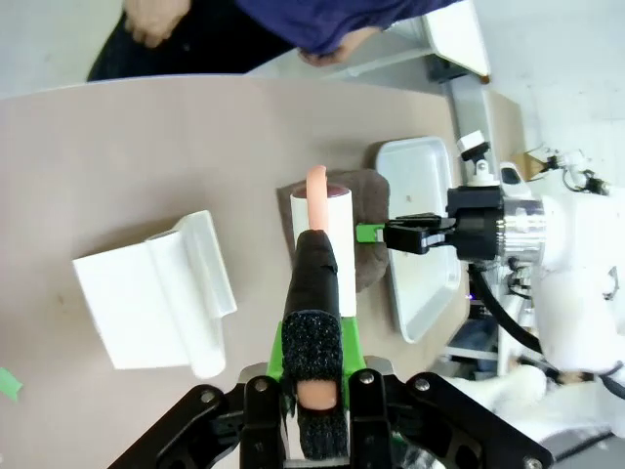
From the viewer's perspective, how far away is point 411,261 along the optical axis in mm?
668

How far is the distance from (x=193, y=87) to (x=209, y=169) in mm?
88

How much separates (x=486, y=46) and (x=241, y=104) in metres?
3.830

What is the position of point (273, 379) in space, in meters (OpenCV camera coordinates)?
(-0.015, 0.041, 0.108)

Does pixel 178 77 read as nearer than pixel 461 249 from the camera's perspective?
Yes

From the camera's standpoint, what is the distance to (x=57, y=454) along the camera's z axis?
213 millimetres

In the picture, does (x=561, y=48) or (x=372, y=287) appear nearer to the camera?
(x=372, y=287)

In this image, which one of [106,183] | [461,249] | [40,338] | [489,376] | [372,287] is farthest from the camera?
[489,376]

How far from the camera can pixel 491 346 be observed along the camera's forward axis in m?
2.117

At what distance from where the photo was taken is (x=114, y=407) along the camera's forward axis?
0.264m

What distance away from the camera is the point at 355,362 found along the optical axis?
11.5 cm

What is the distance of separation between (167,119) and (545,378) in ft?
3.449

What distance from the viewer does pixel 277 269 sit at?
0.415 meters

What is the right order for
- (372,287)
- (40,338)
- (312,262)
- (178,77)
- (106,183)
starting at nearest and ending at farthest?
(312,262) → (40,338) → (106,183) → (178,77) → (372,287)

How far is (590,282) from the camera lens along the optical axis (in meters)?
0.292

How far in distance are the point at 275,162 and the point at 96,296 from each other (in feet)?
0.824

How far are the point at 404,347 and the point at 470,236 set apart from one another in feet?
1.233

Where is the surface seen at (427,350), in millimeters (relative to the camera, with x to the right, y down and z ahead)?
(243, 219, 750)

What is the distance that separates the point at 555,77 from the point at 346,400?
152.96 inches

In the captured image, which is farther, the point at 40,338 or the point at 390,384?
the point at 40,338

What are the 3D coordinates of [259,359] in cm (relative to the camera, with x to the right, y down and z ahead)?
(-7.0, 12.4, 39.5)

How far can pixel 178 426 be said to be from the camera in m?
0.085

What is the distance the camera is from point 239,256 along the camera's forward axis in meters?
0.372
